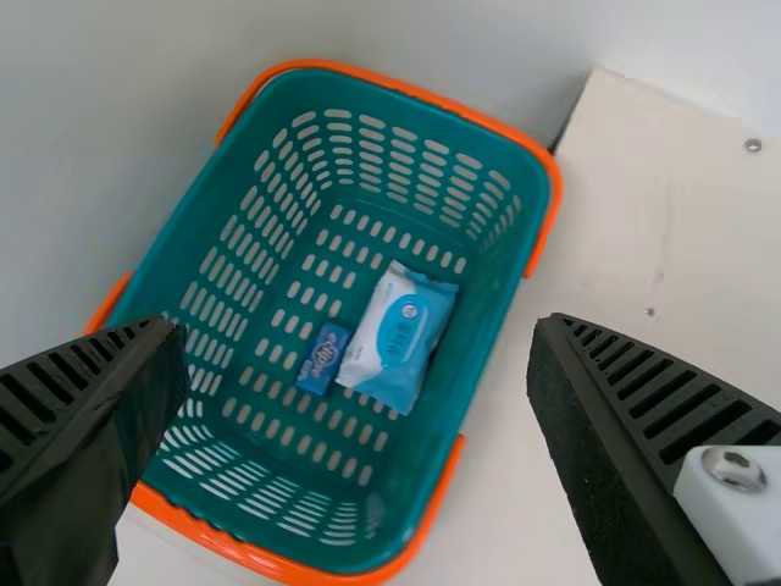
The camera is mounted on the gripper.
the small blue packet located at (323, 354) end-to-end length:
7 centimetres
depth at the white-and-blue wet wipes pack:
49 centimetres
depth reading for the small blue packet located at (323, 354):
51 centimetres
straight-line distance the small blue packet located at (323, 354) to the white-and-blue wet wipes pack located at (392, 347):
8 centimetres
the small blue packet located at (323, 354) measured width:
4 centimetres
